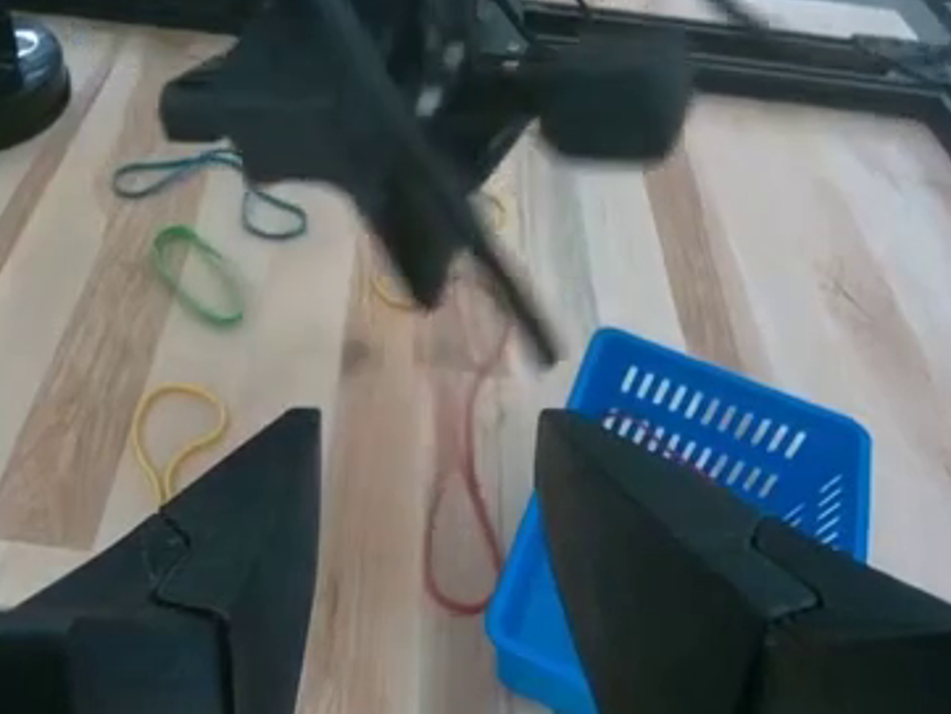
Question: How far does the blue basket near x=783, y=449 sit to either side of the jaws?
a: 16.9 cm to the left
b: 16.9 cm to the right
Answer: b: 16.9 cm to the right

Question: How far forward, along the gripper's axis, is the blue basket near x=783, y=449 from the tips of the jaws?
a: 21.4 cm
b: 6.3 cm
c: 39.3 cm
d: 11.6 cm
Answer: a: 21.4 cm

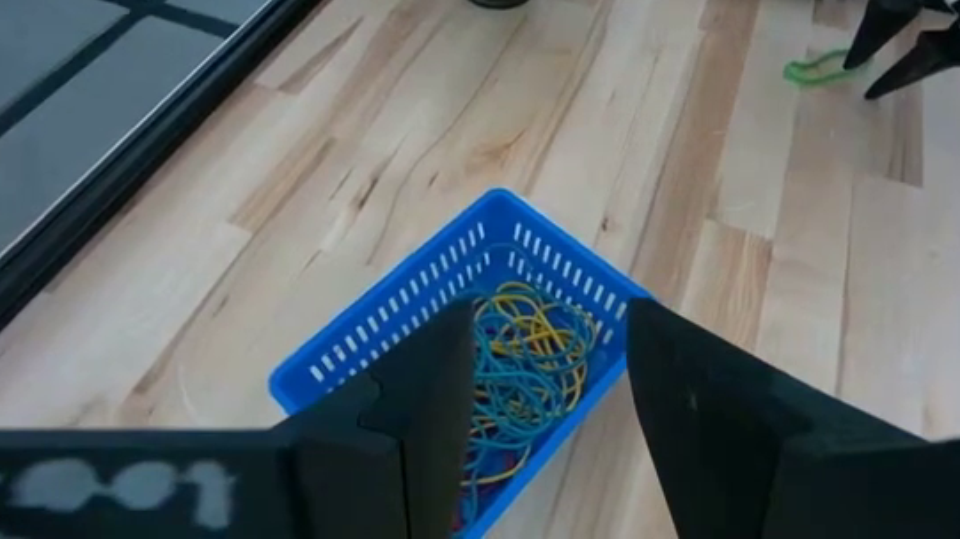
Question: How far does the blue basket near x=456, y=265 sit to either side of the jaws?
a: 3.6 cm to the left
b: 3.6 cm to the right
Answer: a: 3.6 cm to the left

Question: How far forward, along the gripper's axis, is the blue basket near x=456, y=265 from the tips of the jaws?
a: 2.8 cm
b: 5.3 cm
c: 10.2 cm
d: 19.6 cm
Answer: d: 19.6 cm

